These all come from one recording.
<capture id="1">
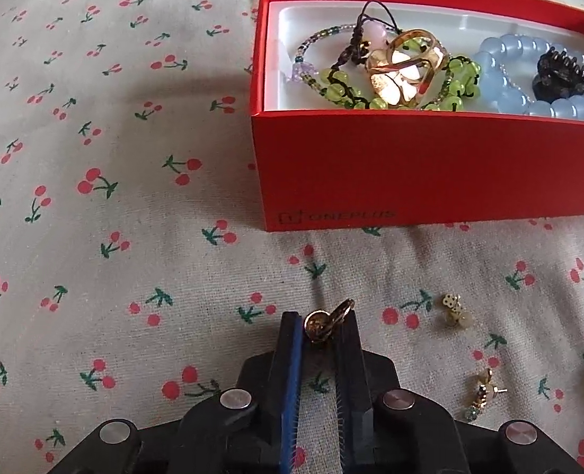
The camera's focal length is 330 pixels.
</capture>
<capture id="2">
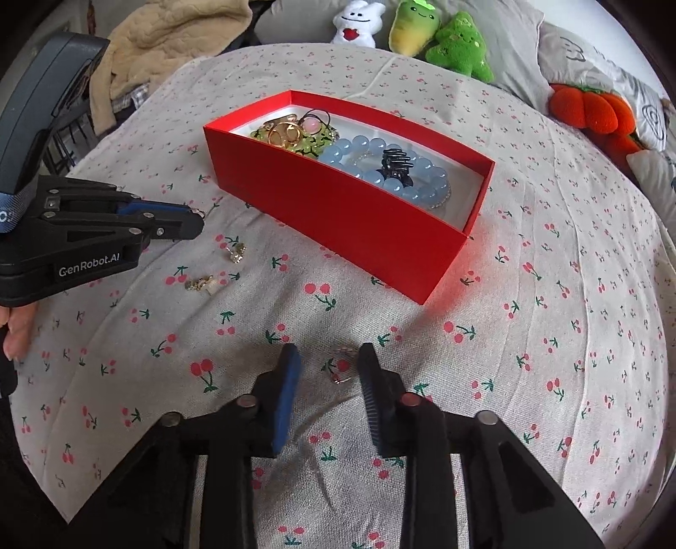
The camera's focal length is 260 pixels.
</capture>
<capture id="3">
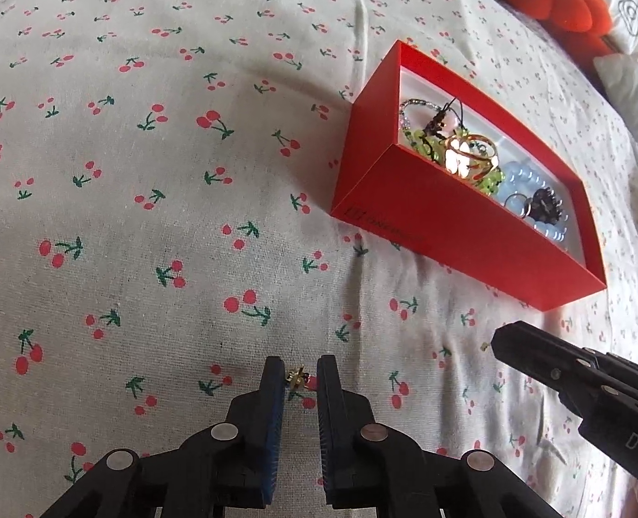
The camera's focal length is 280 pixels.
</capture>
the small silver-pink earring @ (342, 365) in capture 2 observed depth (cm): 12.1
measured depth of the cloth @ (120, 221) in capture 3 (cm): 11.8
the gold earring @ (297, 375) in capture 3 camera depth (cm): 12.9
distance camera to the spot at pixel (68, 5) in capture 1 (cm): 21.7
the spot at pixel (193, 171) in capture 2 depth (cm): 19.4
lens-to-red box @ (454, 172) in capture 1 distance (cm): 11.3
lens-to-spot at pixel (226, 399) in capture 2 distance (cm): 10.7
